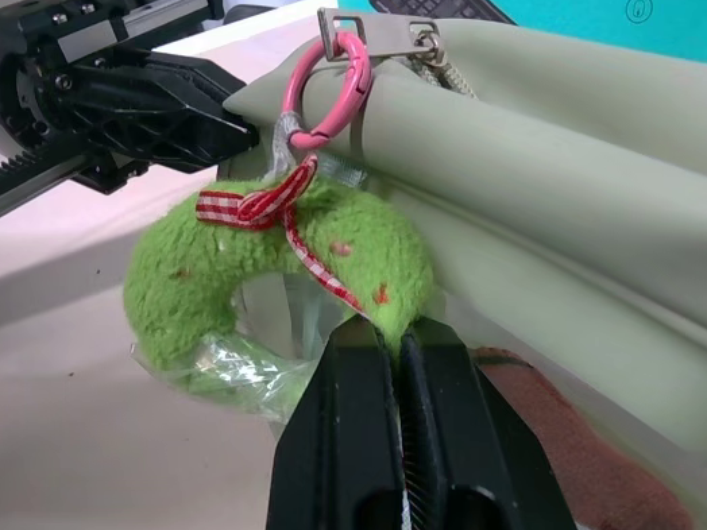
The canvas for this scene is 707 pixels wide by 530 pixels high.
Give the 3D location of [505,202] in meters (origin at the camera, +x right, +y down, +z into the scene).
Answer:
(0.025, -0.010, 0.090)

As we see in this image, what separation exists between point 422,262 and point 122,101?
0.323 ft

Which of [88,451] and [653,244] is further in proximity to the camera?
[88,451]

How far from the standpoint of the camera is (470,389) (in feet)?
0.23

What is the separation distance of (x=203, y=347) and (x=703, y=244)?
0.09 m

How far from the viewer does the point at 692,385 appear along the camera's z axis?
0.252ft

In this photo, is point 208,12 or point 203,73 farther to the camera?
point 208,12

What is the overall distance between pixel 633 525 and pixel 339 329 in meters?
0.11

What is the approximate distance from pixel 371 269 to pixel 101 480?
19.7 centimetres

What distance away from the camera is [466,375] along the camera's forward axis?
0.243 ft

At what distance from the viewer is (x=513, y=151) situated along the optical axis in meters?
0.09

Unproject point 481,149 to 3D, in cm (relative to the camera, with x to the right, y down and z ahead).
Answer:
(2.1, -2.0, 9.1)

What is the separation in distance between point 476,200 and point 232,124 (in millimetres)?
64

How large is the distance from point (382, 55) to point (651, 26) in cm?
32.4

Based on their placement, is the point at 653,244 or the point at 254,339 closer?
the point at 653,244

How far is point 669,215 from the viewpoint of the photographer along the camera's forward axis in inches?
2.90

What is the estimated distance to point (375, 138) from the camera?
0.342 feet

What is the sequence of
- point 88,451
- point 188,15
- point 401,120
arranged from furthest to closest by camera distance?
point 88,451
point 188,15
point 401,120

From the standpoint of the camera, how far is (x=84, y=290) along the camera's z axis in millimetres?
329

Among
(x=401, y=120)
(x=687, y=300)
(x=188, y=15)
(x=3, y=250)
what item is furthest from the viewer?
(x=3, y=250)

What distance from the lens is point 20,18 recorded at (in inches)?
5.67

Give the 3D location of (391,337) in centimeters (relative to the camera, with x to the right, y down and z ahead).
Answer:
(0.6, 1.2, 8.7)

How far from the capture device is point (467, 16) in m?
0.46
